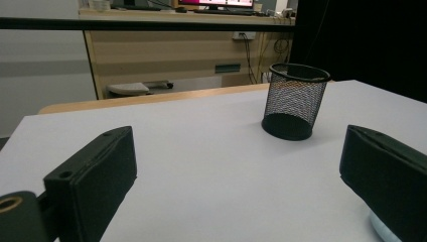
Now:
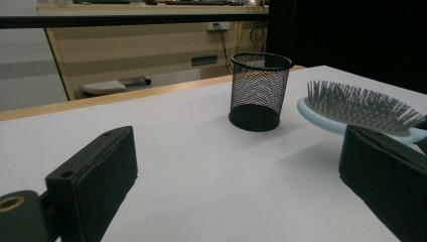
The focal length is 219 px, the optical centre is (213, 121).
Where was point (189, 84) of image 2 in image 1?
[219, 90]
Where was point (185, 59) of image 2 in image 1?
[209, 66]
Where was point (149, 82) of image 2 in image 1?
[171, 86]
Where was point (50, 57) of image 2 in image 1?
[85, 58]
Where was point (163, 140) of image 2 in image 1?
[199, 142]
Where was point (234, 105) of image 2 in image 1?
[268, 113]
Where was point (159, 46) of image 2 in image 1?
[185, 52]
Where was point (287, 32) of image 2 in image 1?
[313, 45]
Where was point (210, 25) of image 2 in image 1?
[236, 34]
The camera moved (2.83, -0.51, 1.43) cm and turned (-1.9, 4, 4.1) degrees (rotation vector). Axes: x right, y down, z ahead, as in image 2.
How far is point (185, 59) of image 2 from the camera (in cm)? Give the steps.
Match in image 1: (209, 66)
Lens distortion: small
Without the rotation = (209, 66) rotated by (1.9, -4, -4.1) degrees = (189, 59)
Shift in x = 189 - 185 = 4 px, too small to triangulate
Estimated depth: about 156.3 cm
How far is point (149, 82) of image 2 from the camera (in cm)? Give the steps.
Match in image 1: (171, 86)
Lens distortion: small
Without the rotation = (171, 86) rotated by (1.9, -4, -4.1) degrees = (152, 82)
Shift in x = 152 - 149 = 3 px, too small to triangulate
Estimated depth: about 216.9 cm
